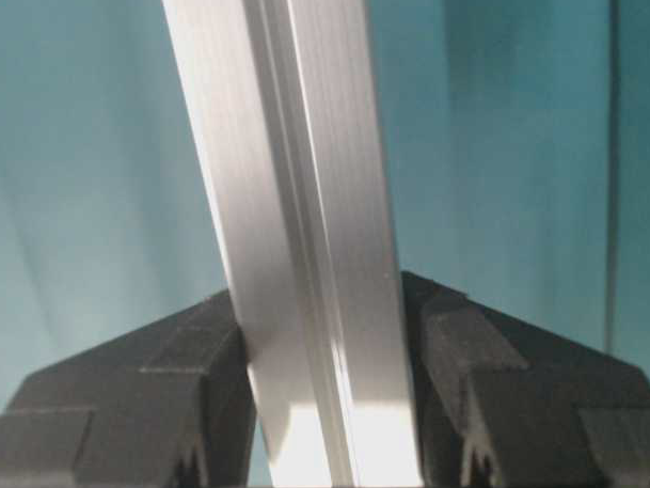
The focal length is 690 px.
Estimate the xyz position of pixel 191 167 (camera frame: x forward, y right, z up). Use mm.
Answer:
(378, -73, 42)

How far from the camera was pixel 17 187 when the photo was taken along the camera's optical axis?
0.381m

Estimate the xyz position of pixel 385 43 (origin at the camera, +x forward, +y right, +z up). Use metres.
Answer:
(0.353, 0.031, 0.102)

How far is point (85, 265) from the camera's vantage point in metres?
0.398

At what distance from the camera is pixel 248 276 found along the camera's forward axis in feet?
0.384

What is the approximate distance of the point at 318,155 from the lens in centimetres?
11.2

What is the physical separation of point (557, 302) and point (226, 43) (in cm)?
34.2

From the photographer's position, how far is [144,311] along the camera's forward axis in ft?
1.345

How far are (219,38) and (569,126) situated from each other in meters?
0.300

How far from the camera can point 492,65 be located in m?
0.356

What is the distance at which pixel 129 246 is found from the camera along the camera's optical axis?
395mm

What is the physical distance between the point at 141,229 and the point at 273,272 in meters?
0.291

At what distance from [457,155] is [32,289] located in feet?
0.832

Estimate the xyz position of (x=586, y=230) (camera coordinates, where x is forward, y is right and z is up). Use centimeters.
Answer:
(38.8, 14.6, 0.8)

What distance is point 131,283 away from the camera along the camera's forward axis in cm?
40.3

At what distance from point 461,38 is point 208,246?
17.6cm

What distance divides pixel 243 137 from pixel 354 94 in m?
0.019

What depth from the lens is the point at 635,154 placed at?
37.1 centimetres
